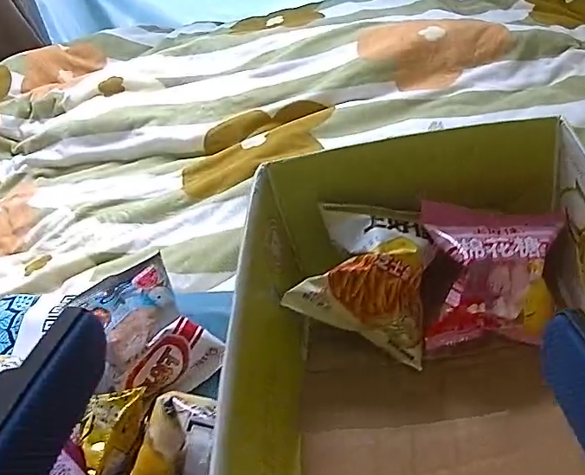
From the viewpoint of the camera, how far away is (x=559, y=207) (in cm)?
37.9

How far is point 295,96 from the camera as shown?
3.063 ft

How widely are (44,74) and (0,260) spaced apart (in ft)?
1.825

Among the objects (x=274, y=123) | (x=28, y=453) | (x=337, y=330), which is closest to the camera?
(x=28, y=453)

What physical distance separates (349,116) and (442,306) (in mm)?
566

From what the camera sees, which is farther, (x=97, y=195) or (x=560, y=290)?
(x=97, y=195)

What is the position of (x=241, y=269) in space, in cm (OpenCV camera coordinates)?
(-3.2, 2.0, 33.3)

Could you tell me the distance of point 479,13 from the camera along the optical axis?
0.944 meters

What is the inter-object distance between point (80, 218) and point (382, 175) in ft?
2.268

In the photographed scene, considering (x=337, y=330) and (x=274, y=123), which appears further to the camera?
(x=274, y=123)

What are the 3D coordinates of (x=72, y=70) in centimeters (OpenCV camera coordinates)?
(-56.7, -40.7, 121.9)

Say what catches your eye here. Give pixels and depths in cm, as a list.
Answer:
- box [258,354]: 32.6 cm

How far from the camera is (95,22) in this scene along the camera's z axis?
1491 millimetres

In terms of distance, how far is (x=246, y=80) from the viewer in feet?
3.314

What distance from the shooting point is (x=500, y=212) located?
39.7cm

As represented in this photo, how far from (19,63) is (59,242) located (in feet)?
2.073

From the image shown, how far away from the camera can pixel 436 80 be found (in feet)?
2.866

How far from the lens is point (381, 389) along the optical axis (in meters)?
0.375
